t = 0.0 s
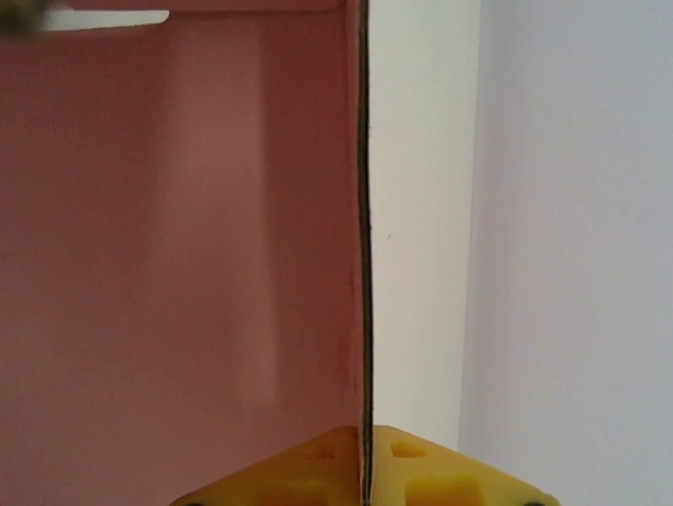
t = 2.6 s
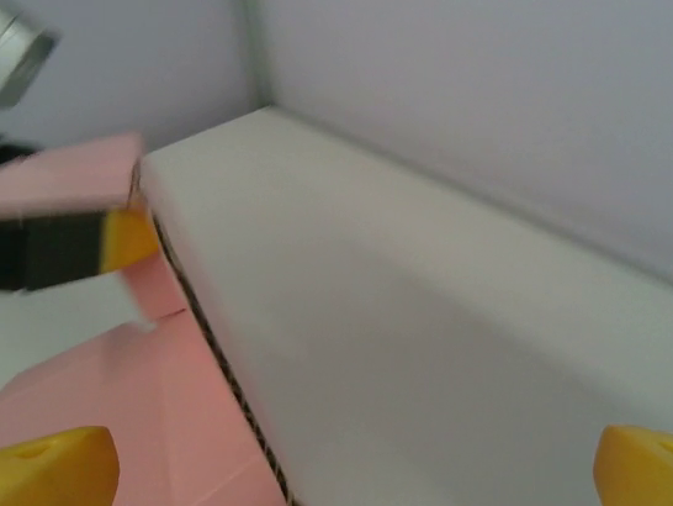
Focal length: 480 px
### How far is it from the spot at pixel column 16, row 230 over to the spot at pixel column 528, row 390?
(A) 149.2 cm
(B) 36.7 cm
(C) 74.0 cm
(B) 36.7 cm

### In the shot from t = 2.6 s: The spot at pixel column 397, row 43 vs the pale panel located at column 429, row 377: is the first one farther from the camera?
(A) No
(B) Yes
(B) Yes

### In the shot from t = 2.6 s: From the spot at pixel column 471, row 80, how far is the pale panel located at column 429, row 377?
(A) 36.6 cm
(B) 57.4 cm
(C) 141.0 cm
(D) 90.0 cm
(A) 36.6 cm

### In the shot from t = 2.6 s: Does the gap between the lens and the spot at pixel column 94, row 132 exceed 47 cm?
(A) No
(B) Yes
(B) Yes

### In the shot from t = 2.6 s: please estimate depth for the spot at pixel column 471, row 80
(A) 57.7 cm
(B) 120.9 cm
(A) 57.7 cm

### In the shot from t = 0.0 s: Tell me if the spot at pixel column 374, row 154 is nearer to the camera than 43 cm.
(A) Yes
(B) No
(A) Yes

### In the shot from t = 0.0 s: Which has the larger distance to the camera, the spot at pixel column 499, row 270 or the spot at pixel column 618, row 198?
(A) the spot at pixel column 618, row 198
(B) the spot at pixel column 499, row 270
(B) the spot at pixel column 499, row 270

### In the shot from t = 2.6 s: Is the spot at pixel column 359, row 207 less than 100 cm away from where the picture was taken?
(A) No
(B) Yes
(B) Yes

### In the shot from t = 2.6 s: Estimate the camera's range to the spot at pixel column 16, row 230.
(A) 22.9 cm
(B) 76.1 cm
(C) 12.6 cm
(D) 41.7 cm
(A) 22.9 cm

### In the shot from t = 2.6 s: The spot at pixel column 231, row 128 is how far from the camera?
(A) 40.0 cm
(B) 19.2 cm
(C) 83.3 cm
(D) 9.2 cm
(C) 83.3 cm

